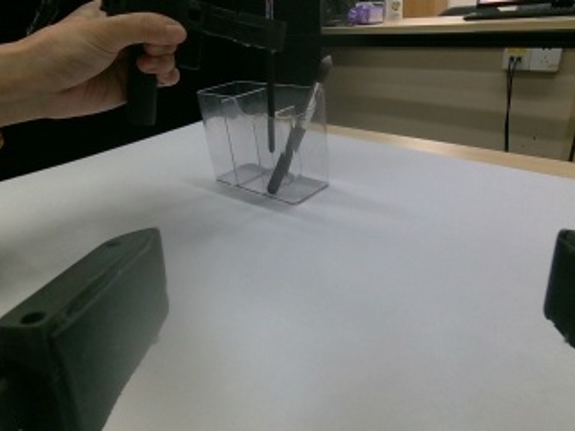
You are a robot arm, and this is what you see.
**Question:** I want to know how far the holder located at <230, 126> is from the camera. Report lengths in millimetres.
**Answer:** 392 millimetres

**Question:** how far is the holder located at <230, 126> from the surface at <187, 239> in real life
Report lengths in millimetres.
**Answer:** 122 millimetres

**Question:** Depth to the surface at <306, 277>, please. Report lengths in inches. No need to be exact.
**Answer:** 11 inches

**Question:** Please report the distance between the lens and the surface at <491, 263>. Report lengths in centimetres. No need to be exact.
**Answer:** 27 centimetres

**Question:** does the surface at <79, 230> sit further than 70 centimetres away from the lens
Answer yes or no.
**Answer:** No

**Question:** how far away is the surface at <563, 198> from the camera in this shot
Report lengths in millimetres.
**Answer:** 332 millimetres

